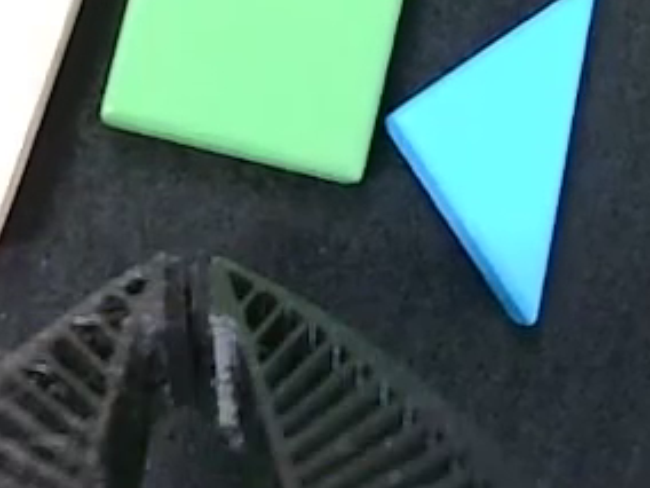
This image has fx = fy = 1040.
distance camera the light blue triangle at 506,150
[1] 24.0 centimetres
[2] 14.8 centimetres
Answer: 2
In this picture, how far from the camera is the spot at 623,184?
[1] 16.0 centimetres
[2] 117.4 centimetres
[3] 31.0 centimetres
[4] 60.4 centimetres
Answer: 1
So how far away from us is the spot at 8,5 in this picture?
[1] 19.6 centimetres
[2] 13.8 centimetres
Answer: 2
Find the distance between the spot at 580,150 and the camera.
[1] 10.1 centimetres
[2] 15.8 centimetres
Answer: 2
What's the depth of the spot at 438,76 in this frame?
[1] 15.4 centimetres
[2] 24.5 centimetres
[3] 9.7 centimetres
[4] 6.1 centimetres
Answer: 1
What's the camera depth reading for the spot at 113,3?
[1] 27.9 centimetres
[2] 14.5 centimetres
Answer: 2
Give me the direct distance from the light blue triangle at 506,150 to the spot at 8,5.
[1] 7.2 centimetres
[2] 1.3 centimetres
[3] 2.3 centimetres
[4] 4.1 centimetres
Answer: 1
